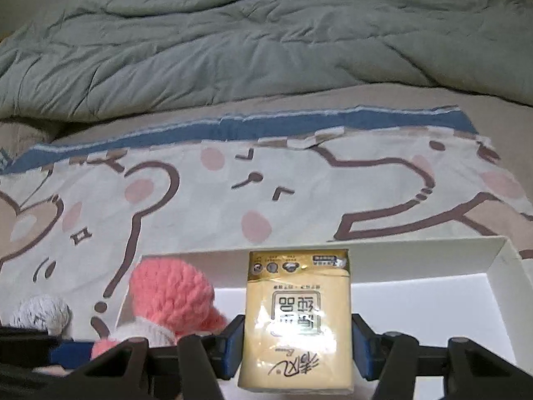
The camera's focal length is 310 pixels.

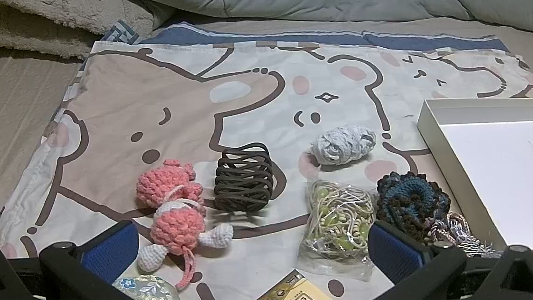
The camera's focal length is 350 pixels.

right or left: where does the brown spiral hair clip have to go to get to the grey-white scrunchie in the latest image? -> right
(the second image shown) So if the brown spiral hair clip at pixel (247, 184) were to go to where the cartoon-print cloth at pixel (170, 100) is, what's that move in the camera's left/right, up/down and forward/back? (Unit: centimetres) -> 12.4 centimeters left, 11.0 centimeters up, 16.5 centimeters forward
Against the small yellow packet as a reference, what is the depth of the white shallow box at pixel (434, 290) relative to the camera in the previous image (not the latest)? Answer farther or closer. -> farther
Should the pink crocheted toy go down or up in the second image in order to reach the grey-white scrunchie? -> up
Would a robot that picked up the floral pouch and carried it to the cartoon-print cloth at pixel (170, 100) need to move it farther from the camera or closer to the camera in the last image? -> farther
